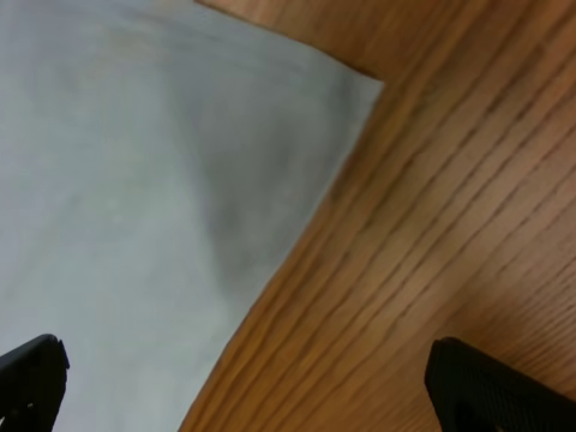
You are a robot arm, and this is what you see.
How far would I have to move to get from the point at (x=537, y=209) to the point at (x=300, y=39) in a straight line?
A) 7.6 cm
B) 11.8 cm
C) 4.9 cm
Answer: B)
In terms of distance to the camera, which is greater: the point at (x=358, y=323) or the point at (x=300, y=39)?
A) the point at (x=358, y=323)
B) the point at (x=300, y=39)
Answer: A)
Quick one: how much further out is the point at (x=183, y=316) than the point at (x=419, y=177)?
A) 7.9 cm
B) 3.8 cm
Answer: B)
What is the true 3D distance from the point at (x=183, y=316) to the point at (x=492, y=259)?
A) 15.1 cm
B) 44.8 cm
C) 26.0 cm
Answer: A)
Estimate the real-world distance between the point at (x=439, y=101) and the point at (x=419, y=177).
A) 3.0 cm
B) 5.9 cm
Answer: A)
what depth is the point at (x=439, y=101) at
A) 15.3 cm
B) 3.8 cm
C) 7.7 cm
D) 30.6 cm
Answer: A)
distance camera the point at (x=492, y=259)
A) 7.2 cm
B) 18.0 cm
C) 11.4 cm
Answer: B)
